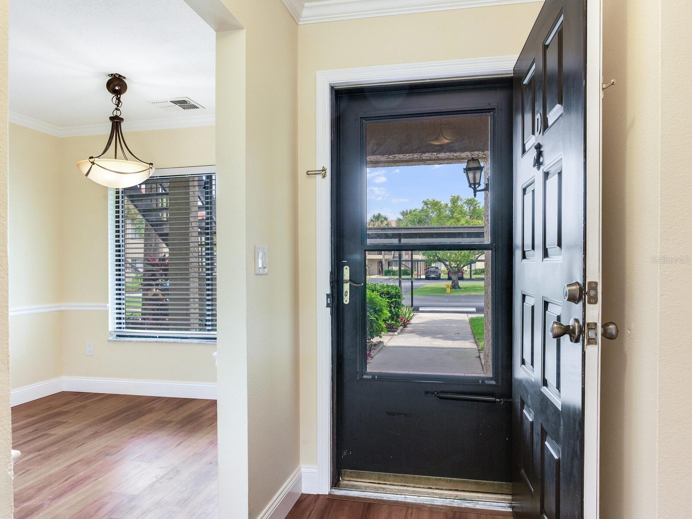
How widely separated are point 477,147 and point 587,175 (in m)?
1.15

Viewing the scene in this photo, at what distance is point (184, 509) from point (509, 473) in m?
1.61

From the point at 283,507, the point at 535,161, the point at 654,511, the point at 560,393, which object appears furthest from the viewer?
the point at 283,507

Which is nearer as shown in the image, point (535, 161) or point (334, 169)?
point (535, 161)

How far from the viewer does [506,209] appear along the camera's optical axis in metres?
2.23

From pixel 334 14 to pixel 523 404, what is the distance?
2.04 m

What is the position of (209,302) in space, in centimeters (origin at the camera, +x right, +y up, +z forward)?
(-121, -38, 396)

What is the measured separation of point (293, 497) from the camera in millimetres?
2152

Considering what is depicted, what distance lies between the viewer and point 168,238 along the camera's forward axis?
4055mm

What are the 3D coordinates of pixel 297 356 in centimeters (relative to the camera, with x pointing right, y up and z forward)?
(-25, -50, 228)

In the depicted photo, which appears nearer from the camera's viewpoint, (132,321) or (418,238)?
(418,238)

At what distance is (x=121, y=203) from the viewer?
13.6ft

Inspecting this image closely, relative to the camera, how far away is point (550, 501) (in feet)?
4.89

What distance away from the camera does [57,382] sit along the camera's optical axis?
4.18 metres

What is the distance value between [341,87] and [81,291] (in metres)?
3.31

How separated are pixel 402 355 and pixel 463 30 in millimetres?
1630

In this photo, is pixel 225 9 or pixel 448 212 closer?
pixel 225 9

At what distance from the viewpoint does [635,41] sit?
3.95ft

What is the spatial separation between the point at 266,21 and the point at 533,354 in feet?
5.71

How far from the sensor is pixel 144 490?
2377mm

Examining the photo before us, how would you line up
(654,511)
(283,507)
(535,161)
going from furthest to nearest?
1. (283,507)
2. (535,161)
3. (654,511)

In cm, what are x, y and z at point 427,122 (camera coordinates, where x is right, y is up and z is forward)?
(42, 71, 230)

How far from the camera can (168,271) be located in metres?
4.05
